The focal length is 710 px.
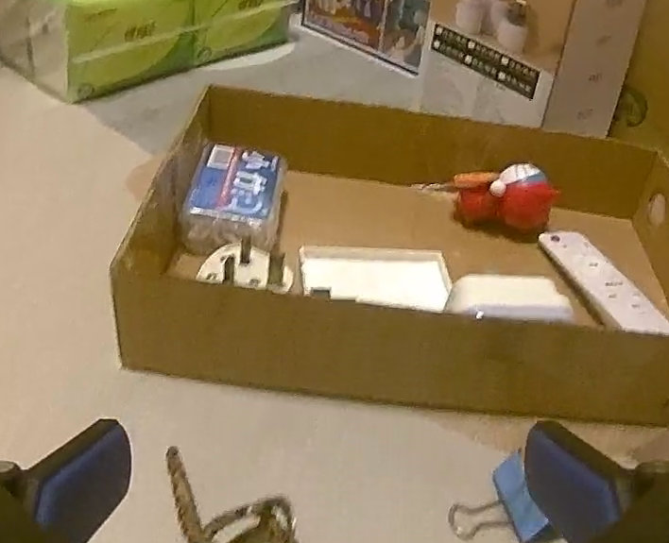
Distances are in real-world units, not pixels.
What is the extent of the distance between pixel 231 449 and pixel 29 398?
105mm

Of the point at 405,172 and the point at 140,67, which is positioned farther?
the point at 140,67

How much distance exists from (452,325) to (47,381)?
0.201 meters

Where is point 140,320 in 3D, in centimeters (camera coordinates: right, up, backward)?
(-9.1, -2.3, -32.3)

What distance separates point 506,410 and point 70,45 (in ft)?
1.424

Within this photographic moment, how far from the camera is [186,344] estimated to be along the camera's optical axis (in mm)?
329

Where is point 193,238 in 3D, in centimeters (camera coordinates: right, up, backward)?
(-8.4, 2.0, -41.1)

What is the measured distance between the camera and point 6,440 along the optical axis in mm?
299

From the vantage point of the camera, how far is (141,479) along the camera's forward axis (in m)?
0.296

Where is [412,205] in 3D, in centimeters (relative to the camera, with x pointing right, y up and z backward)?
(5.5, 4.7, -49.3)

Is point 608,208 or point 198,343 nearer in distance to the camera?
point 198,343

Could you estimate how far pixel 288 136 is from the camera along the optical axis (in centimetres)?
49.2

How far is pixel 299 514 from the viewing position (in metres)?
0.294

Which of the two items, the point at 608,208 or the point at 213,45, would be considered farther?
the point at 213,45

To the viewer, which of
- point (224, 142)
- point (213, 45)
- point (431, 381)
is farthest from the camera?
point (213, 45)

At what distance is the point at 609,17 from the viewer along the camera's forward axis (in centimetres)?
50.1

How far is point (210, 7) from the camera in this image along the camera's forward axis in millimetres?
615

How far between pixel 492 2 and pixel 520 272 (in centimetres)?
21.6

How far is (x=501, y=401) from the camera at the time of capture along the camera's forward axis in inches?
13.51

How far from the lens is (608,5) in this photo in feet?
1.605

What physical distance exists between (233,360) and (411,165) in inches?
9.03

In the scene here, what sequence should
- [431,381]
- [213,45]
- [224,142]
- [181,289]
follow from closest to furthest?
1. [181,289]
2. [431,381]
3. [224,142]
4. [213,45]

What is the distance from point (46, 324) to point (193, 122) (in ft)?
0.520
